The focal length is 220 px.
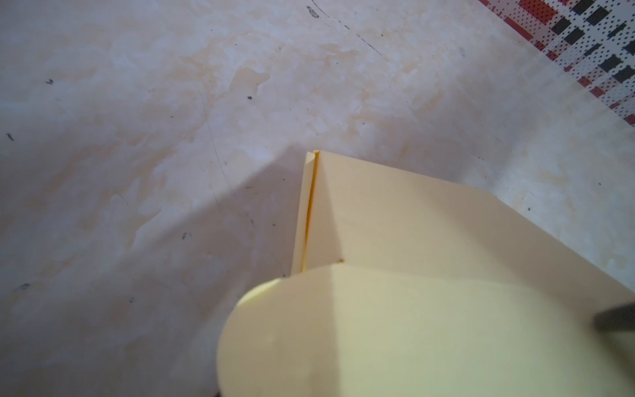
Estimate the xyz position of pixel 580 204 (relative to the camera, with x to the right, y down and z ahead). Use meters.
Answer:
(0.321, 0.006, 0.267)

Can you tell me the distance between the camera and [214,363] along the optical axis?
0.426 feet

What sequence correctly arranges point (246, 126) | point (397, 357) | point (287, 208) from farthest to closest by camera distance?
point (246, 126)
point (287, 208)
point (397, 357)

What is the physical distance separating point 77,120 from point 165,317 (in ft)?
0.49

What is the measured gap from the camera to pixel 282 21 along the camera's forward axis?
0.26m

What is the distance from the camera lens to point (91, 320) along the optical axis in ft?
0.41

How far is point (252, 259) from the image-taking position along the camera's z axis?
15.5 centimetres

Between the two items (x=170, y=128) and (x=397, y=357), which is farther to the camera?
(x=170, y=128)

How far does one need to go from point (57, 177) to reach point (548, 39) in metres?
0.77

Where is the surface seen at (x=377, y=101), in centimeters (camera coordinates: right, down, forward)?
(6.8, -10.2, 24.9)

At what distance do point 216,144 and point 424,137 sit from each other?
0.21 meters

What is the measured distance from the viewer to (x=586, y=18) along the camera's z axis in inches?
15.74

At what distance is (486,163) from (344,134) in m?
0.17

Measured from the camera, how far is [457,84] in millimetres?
302

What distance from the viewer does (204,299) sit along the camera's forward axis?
140 millimetres

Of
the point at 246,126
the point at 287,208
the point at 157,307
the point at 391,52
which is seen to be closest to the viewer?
the point at 157,307

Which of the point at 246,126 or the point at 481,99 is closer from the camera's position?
the point at 246,126

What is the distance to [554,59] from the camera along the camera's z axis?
0.45 metres

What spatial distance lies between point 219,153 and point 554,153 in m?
0.41

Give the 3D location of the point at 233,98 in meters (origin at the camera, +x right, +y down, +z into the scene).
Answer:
(-0.076, -0.085, 0.203)

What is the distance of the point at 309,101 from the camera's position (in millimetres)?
224

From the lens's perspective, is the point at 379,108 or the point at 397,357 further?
the point at 379,108

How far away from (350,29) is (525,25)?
0.45 meters
